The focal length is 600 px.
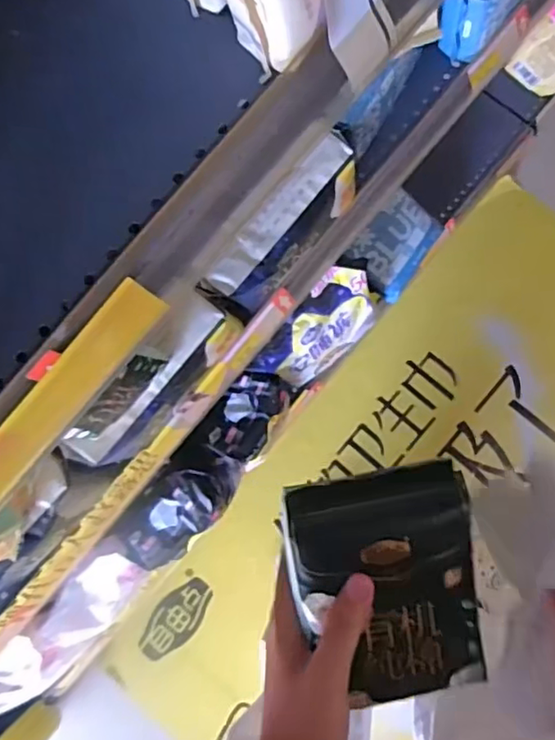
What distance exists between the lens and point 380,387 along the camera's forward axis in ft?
3.61

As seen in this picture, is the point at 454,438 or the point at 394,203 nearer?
the point at 394,203

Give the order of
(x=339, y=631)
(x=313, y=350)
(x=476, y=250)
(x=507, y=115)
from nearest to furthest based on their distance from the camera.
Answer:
(x=339, y=631) → (x=313, y=350) → (x=507, y=115) → (x=476, y=250)

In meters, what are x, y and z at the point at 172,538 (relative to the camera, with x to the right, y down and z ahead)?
(-0.135, 0.216, 0.803)

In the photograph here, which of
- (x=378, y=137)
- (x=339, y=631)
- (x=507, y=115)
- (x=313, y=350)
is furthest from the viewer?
(x=507, y=115)

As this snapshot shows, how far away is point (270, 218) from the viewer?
504 millimetres

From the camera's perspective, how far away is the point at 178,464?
2.629 ft

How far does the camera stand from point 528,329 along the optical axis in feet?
3.48

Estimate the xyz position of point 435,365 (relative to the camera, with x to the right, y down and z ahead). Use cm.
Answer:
(29.0, -0.9, 109.0)

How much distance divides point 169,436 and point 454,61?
471 millimetres

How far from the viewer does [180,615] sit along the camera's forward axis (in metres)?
1.08

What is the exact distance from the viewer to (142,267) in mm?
305

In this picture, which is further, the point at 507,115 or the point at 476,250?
the point at 476,250

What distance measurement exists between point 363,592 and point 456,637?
5.8cm

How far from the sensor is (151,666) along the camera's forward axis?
3.583ft

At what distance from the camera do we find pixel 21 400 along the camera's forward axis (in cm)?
30.2

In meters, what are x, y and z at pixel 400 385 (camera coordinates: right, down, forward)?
(0.227, 0.029, 1.097)

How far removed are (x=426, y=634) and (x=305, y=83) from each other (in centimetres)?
28.6

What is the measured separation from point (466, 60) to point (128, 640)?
103.3cm

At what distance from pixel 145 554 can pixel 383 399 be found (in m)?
0.50

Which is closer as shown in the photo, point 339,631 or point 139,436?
point 339,631

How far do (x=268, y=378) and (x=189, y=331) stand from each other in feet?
1.02

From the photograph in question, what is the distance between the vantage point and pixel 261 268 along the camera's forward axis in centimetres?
51.3
